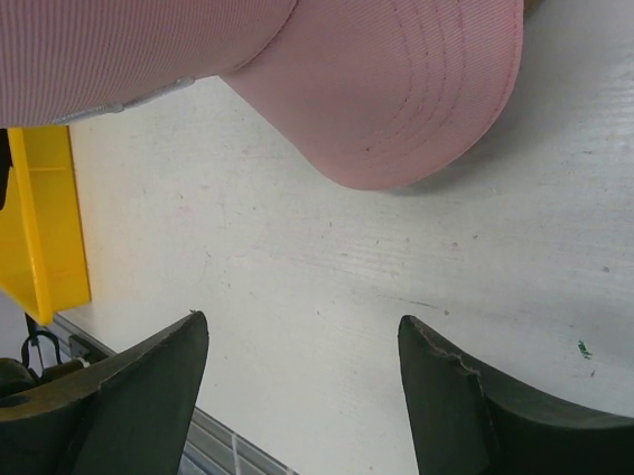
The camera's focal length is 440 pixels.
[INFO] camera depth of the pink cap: 0.139 metres.
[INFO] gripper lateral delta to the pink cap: Right 0.026 metres.
